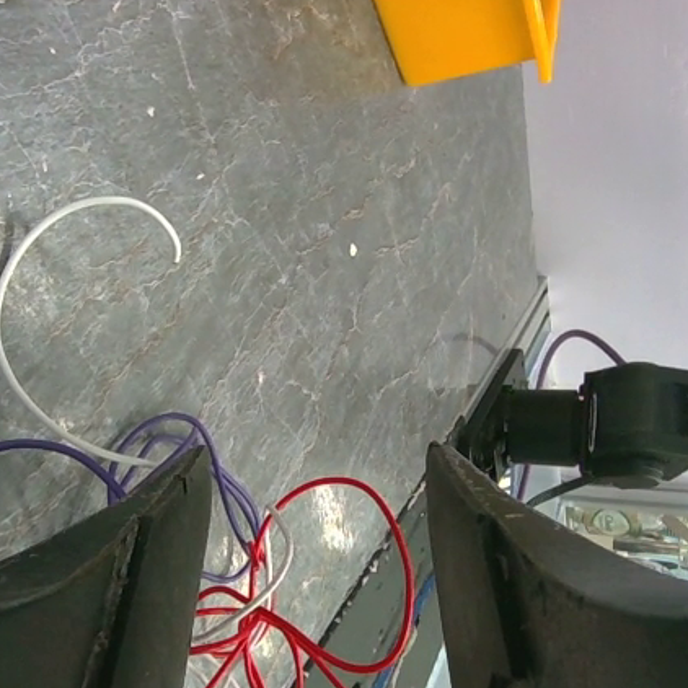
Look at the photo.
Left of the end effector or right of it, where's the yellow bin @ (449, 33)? Right
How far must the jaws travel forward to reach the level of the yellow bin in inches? 10.3 in
